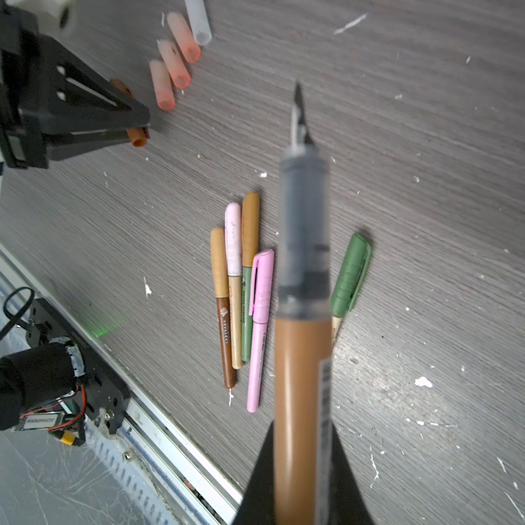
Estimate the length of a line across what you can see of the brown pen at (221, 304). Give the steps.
Real span ≈ 13.8 cm
Edge pixels: (216, 228), (228, 388)
Apparent span = √((228 − 216)² + (388 − 228)²) = 160 px
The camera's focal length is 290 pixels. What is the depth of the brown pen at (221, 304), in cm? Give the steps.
Distance = focal length × real span / apparent span = 290 × 13.8 / 160 = 25.0 cm
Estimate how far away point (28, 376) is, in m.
0.318
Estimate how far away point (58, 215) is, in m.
0.381
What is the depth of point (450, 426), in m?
0.204
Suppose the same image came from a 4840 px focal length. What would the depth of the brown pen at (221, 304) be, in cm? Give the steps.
Distance = focal length × real span / apparent span = 4840 × 13.8 / 160 = 417.4 cm
